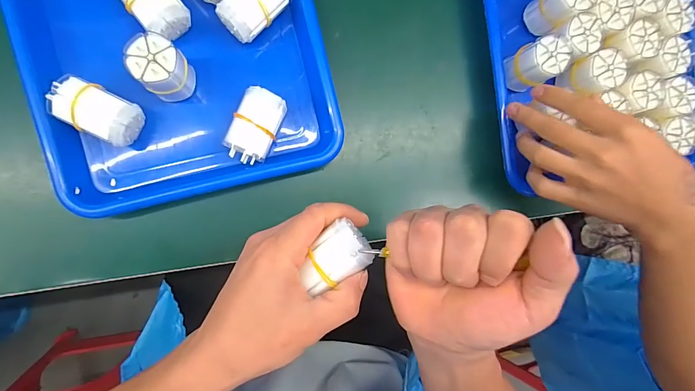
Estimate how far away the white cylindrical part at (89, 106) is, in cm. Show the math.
Endpoints: (50, 88), (140, 134)
Physical size ≈ 8.6 cm
Size in the image = √((140 − 50)² + (134 − 88)²) = 101 px
Focal length ≈ 370 px
Distance = focal length × physical size ÷ size in the image = 370 × 8.6 ÷ 101 = 31.5 cm
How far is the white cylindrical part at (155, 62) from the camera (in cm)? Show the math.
Endpoints: (131, 38), (189, 97)
Physical size ≈ 7.1 cm
Size in the image = √((189 − 131)² + (97 − 38)²) = 83 px
Distance = focal length × physical size ÷ size in the image = 370 × 7.1 ÷ 83 = 31.7 cm
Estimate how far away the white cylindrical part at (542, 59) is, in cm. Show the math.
Endpoints: (506, 84), (571, 49)
Physical size ≈ 7.2 cm
Size in the image = √((571 − 506)² + (84 − 49)²) = 74 px
Distance = focal length × physical size ÷ size in the image = 370 × 7.2 ÷ 74 = 36.0 cm
